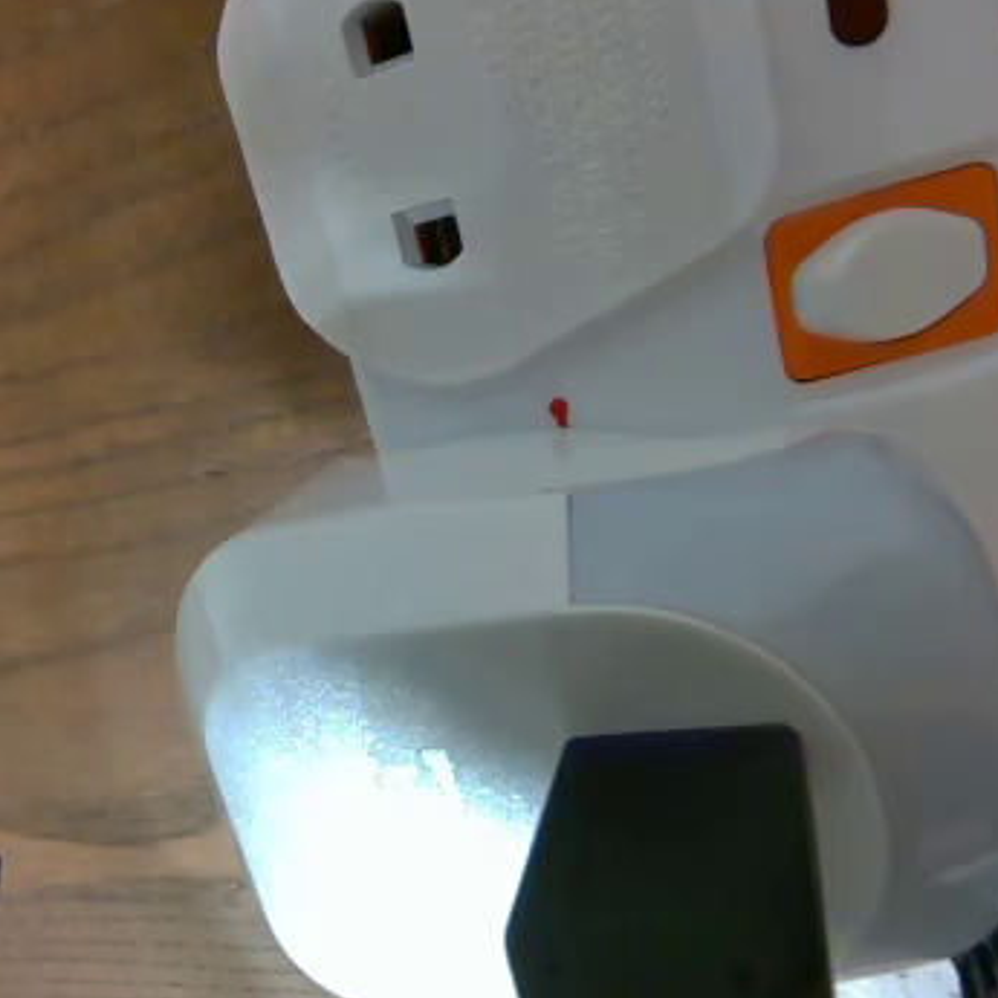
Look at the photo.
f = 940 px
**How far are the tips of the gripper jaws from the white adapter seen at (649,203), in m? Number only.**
0.066

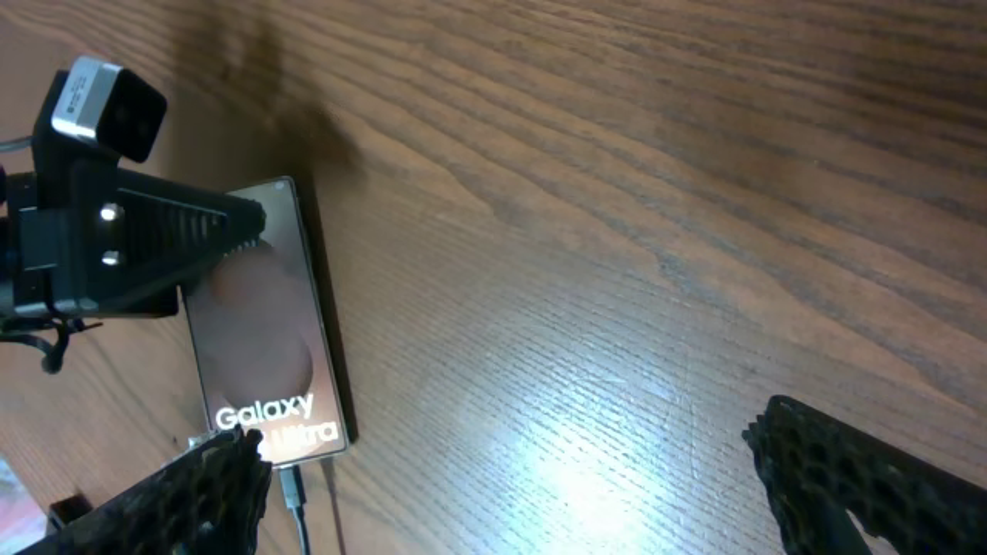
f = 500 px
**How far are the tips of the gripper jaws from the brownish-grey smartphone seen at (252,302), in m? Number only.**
0.234

